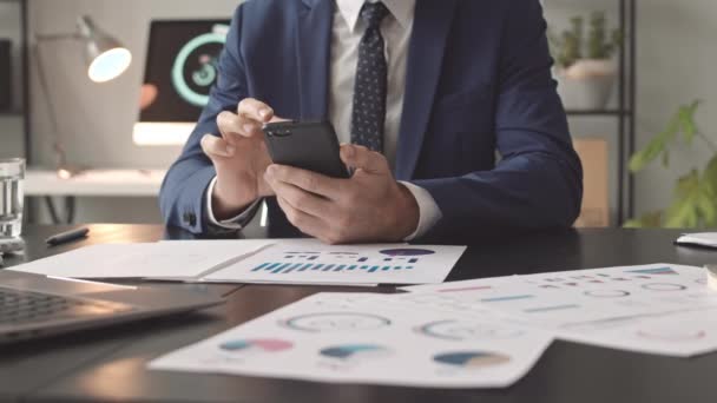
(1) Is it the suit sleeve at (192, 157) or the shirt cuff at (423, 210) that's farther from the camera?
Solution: the suit sleeve
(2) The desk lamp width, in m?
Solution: 0.18 metres
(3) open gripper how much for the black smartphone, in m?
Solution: 0.07 metres
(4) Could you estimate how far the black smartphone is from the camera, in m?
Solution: 1.96 metres
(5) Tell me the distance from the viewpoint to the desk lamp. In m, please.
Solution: 3.17 metres
